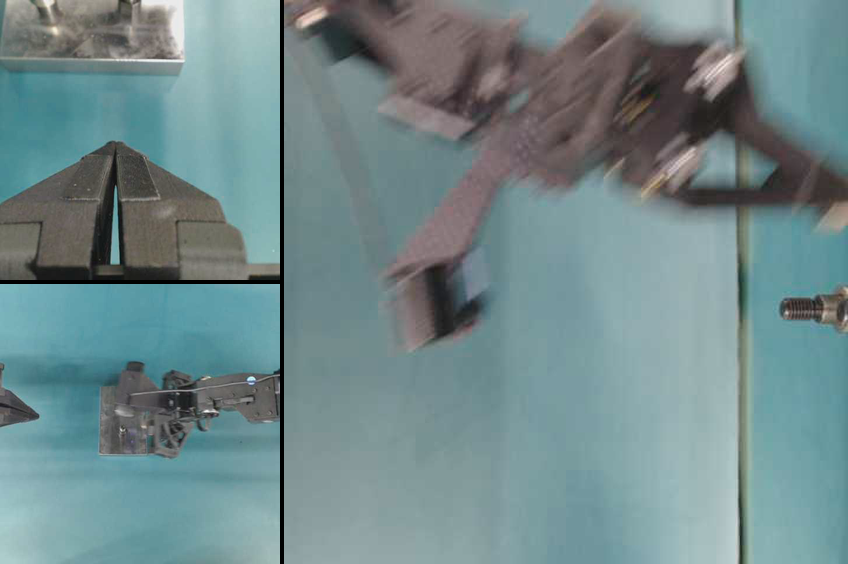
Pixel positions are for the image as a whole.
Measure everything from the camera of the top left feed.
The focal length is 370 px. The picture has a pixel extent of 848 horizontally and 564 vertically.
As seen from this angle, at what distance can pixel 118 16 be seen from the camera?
31.1cm

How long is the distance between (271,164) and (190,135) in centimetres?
7.0

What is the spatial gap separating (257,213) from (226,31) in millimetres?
162

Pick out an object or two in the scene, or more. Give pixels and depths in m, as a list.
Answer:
- plate (90, 58): 0.301 m

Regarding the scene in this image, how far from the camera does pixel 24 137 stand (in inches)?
11.98

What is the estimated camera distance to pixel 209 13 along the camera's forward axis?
13.51 inches

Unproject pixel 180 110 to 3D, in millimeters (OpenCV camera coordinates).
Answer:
(34, -25, 317)

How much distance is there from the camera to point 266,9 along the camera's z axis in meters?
0.347

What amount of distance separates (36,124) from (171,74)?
0.402 ft

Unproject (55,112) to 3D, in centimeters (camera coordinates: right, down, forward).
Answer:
(-7.2, -2.3, 31.1)

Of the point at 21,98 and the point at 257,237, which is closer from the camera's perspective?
the point at 257,237

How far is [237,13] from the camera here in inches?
13.55

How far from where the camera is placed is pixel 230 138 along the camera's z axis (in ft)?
1.022

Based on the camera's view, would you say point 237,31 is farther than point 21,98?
Yes

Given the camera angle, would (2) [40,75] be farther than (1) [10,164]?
Yes

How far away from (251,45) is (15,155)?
0.744ft

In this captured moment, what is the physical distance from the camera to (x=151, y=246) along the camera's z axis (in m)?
0.074

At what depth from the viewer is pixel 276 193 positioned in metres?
0.301
